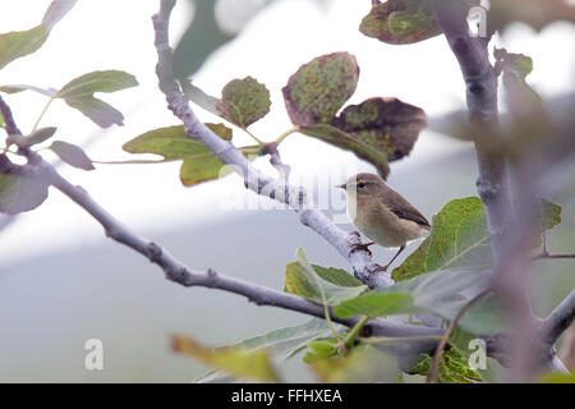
The range offset of the thin twig at [447, 335] beyond the spot at [206, 27] is 115 millimeters.
The distance separating the thin twig at [447, 335] and the yellowing leaf at [229, 359] is roughly 141 millimeters.
From the camera's viewpoint, the farther of the yellowing leaf at [229, 359] and the green leaf at [463, 238] is the green leaf.
The camera's distance to the spot at [461, 237] comes out to 693 millimeters.
From where the picture was taken, the spot at [521, 155] is about 457 millimeters away.
